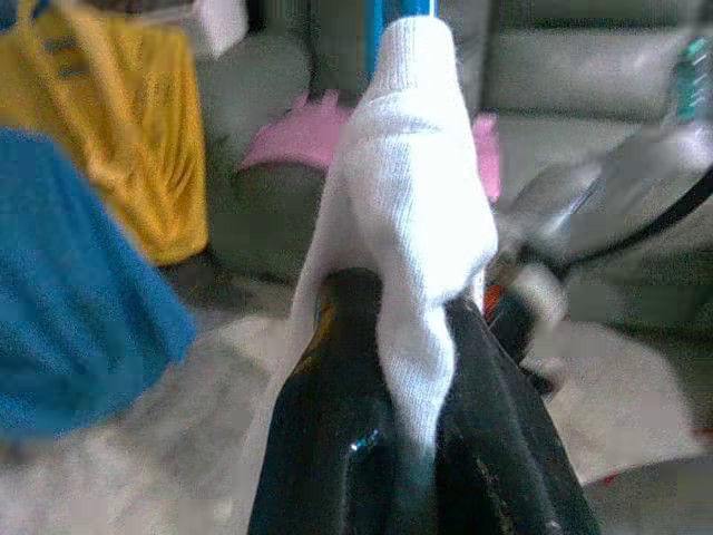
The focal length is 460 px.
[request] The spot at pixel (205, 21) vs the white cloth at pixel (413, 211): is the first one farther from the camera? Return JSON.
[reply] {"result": true}
